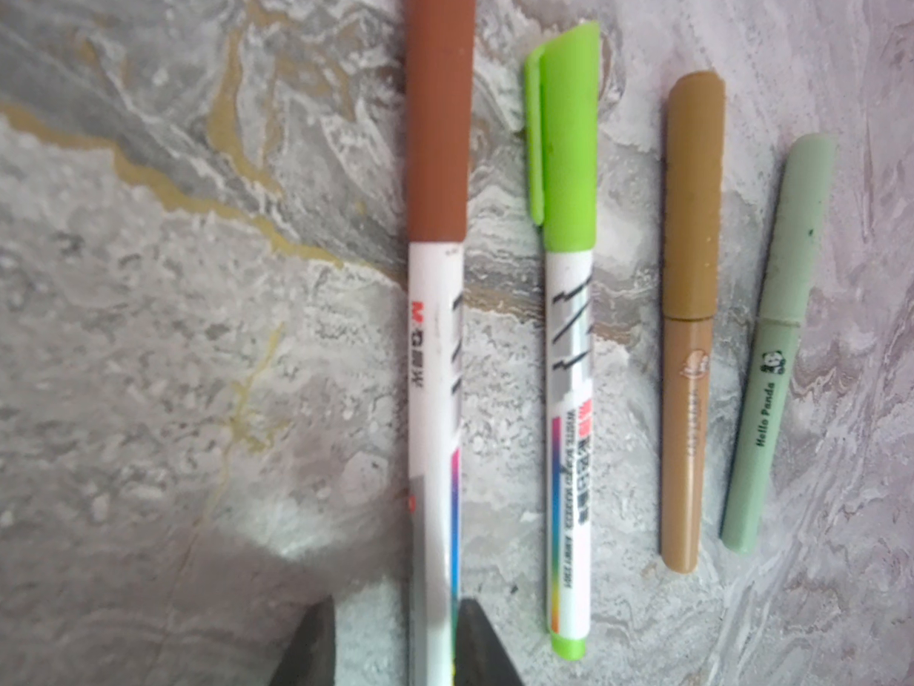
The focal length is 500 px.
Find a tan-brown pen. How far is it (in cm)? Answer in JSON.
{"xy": [694, 100], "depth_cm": 12.4}
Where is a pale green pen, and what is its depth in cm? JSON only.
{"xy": [813, 153], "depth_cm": 16.4}
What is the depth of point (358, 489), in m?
0.098
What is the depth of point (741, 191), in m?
0.162
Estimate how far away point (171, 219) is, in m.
0.073
